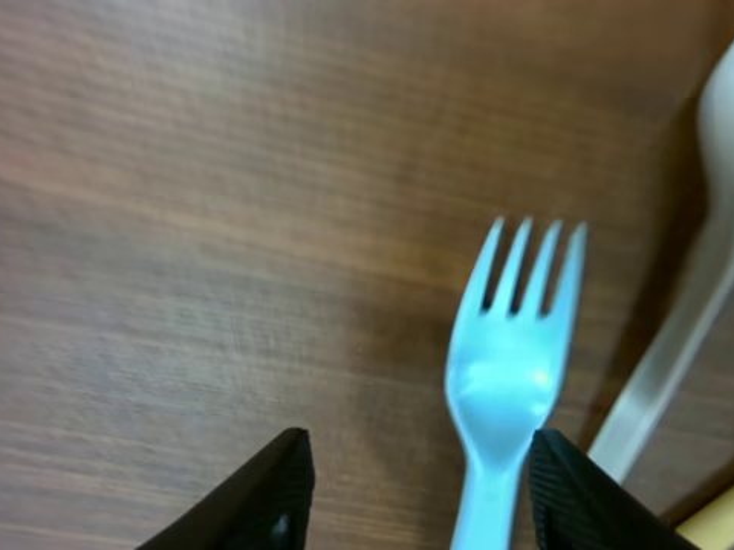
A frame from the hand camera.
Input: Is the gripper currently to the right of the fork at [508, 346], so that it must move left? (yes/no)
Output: no
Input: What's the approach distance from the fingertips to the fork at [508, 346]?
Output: 0.7 inches
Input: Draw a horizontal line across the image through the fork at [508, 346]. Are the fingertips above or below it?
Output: below
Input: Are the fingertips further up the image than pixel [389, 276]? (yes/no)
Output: no
